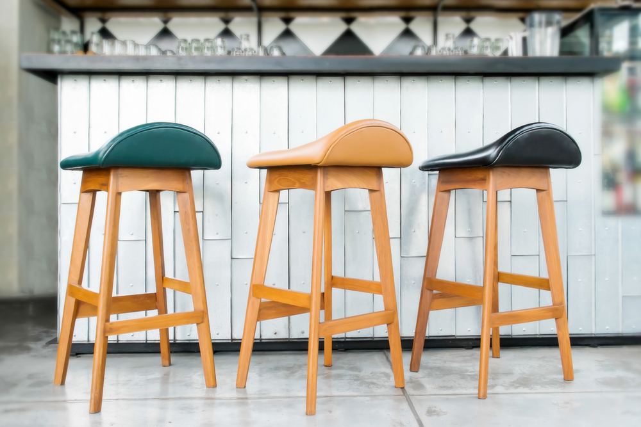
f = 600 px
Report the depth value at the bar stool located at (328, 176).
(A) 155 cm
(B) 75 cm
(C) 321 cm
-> (A) 155 cm
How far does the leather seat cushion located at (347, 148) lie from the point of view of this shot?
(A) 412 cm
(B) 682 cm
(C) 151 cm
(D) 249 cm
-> (C) 151 cm
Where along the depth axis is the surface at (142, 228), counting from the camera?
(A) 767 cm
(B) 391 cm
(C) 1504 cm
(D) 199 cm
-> (D) 199 cm
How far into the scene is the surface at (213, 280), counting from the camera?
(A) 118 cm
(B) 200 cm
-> (B) 200 cm
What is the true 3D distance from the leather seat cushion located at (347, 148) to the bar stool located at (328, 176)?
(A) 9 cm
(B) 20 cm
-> (A) 9 cm
